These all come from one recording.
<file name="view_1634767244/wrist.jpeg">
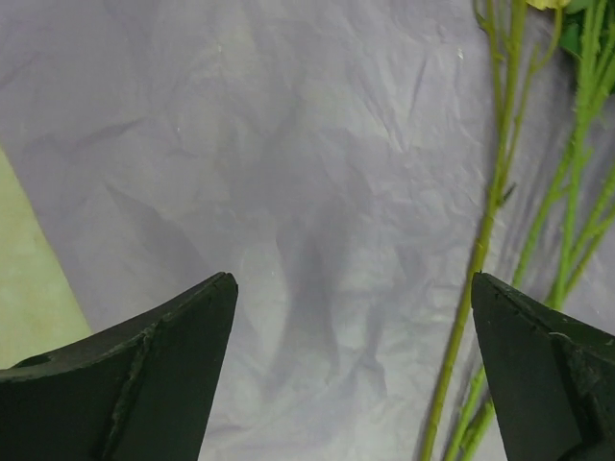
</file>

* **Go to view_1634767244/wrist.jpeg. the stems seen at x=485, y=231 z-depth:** 23.7 cm
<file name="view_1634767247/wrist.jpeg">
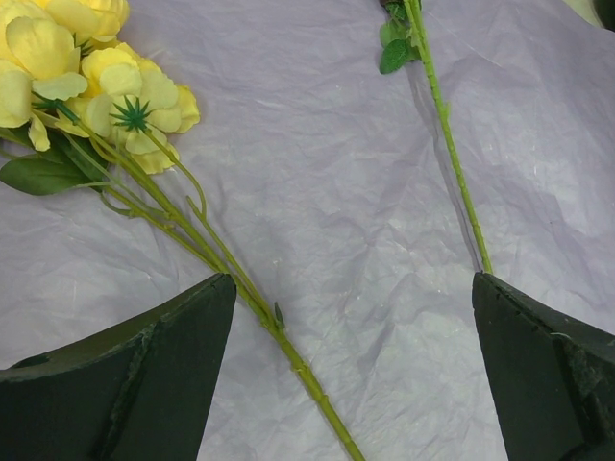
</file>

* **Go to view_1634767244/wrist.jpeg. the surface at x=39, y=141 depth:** 21.7 cm
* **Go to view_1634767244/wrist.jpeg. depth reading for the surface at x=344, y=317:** 22.9 cm
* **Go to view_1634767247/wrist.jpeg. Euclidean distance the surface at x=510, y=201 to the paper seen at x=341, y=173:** 12.7 cm
